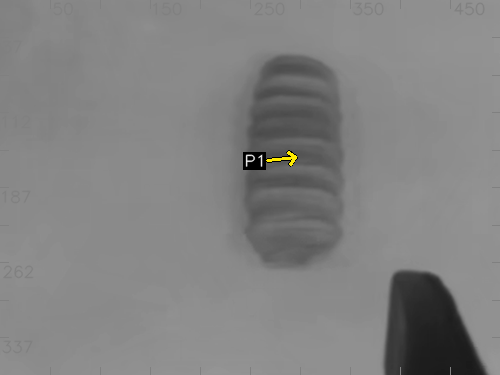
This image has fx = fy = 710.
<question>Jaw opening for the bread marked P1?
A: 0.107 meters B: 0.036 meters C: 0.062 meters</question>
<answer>C: 0.062 meters</answer>
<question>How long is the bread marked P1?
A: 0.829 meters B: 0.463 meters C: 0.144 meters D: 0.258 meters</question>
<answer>C: 0.144 meters</answer>
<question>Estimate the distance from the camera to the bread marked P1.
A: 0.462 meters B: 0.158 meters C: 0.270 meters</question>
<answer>A: 0.462 meters</answer>
